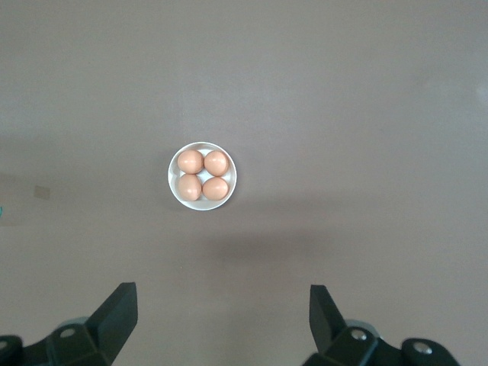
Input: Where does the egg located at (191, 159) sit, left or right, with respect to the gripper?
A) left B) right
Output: A
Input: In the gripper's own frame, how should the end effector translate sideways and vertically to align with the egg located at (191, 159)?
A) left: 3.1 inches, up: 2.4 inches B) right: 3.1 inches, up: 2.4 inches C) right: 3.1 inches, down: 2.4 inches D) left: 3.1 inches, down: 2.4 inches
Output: A
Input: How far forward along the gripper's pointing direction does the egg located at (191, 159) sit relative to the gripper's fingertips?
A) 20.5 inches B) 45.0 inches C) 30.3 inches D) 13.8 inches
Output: D
